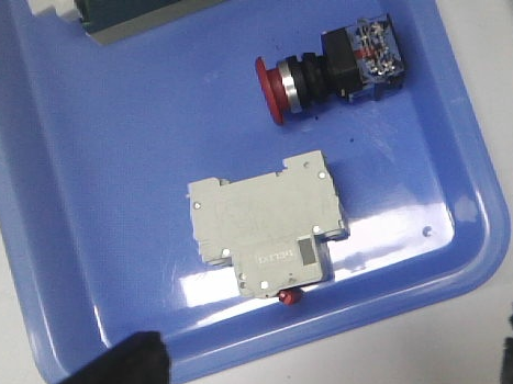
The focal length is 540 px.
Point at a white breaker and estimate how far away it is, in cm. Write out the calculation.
Pixel: (267, 225)
Opposite edges: (200, 253), (344, 216)
Size in pixels = sqrt((344 - 200)^2 + (253 - 216)^2) = 149 px
Real size ≈ 7.8 cm
Distance = focal length * real size / size in pixels = 540 * 7.8 / 149 = 28.3 cm
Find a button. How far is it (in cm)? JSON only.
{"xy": [331, 67], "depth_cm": 28.9}
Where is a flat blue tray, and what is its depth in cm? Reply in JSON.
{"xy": [446, 143], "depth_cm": 29.6}
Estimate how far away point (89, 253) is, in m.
0.324
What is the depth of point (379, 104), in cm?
31.9
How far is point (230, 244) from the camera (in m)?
0.281
